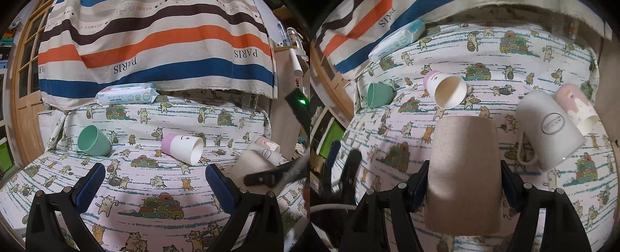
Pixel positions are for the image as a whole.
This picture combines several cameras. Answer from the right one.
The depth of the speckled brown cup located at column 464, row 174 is 3.3 inches.
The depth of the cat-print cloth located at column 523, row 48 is 8.4 inches.
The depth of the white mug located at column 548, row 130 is 4.9 inches.
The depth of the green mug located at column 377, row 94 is 12.3 inches.
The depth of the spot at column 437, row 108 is 11.0 inches.
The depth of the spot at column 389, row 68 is 12.0 inches.
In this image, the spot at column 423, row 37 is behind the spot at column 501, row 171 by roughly 6.8 inches.
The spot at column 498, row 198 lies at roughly 3.2 inches from the camera.
